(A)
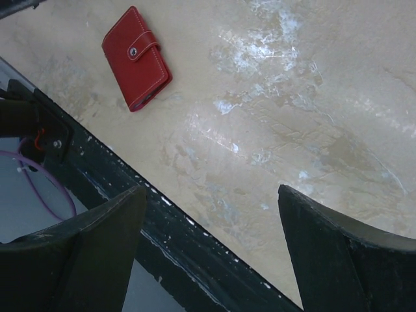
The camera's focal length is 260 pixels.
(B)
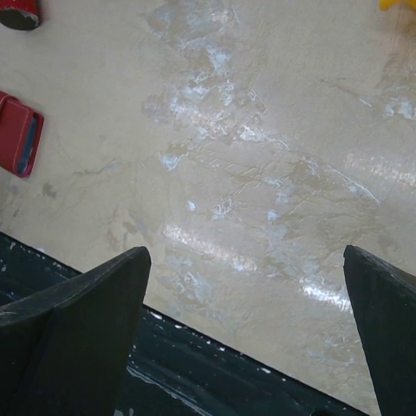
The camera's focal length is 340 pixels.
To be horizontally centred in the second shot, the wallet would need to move right.
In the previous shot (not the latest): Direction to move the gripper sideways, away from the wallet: right.
